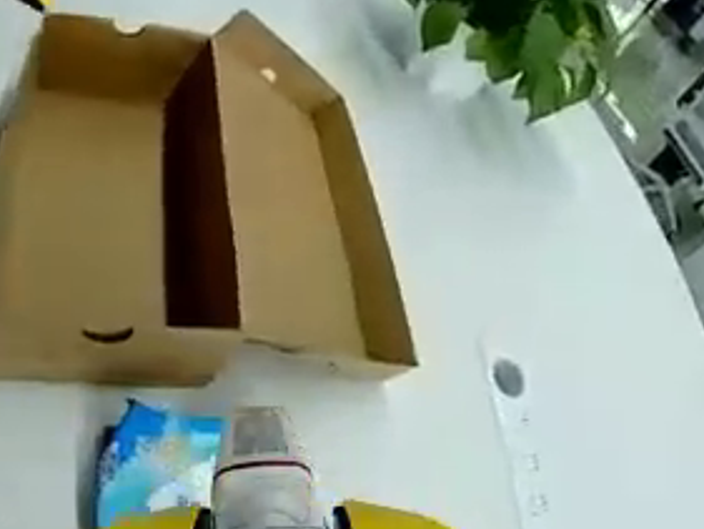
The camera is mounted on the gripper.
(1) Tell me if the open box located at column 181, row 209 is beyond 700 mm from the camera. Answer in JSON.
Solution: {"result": false}
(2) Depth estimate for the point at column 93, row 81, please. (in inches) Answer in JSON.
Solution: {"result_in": 16.7}
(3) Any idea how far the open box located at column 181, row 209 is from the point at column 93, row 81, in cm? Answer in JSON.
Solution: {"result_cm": 16.0}
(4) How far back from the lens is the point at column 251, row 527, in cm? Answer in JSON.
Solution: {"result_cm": 10.1}
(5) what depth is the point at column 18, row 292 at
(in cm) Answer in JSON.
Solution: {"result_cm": 31.4}
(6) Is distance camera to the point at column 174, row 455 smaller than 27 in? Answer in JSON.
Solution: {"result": true}
